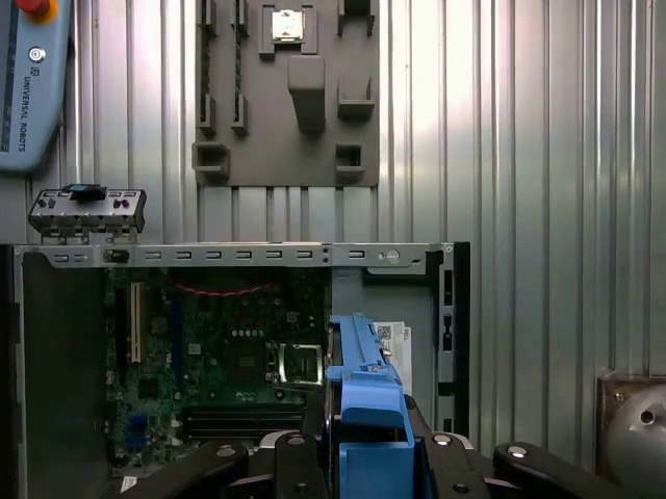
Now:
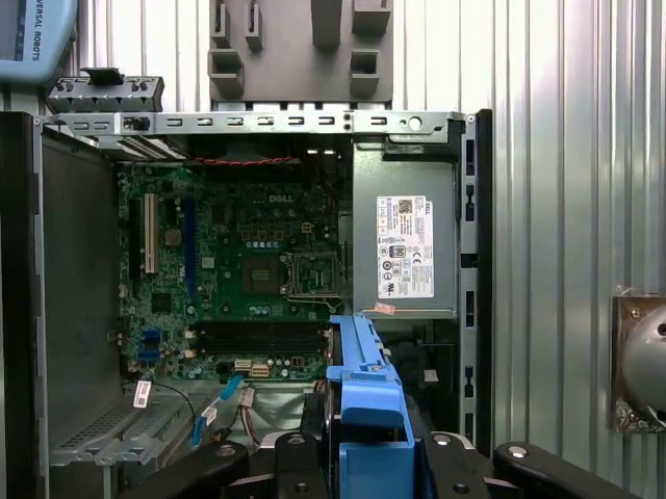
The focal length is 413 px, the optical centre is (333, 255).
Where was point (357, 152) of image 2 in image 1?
[336, 278]
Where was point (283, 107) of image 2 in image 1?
[269, 191]
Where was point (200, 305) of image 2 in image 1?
[187, 391]
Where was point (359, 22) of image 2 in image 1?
[344, 111]
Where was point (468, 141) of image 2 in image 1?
[446, 272]
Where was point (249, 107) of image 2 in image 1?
[235, 190]
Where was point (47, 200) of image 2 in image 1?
[29, 317]
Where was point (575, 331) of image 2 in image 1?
[560, 412]
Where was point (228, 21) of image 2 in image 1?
[213, 109]
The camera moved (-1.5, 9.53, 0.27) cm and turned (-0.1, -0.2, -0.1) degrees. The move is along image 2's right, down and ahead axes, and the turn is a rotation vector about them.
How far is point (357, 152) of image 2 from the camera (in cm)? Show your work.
In image 1: (336, 278)
Lens distortion: small
Without the rotation = (336, 278) rotated by (0.1, 0.2, 0.1) degrees = (337, 277)
Disparity in y = 277 - 152 = 125 px
Pixels from centre = 277 - 255 = 22 px
Depth = (focal length * move down - pixels from centre * move ahead) / disparity = (413 * 9.53 - 22 * 0.27) / 125 = (3935.89 - 5.94) / 125 = 3929.95 / 125 = 31.4 cm
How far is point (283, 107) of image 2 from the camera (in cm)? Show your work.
In image 1: (269, 191)
Lens distortion: small
Without the rotation = (269, 191) rotated by (0.1, 0.2, 0.1) degrees = (271, 190)
Disparity in y = 190 - 107 = 83 px
Pixels from centre = 190 - 255 = -65 px
Depth = (focal length * move down - pixels from centre * move ahead) / disparity = (413 * 9.53 - (-65) * 0.27) / 83 = (3935.89 - (-17.55)) / 83 = 3953.44 / 83 = 47.6 cm
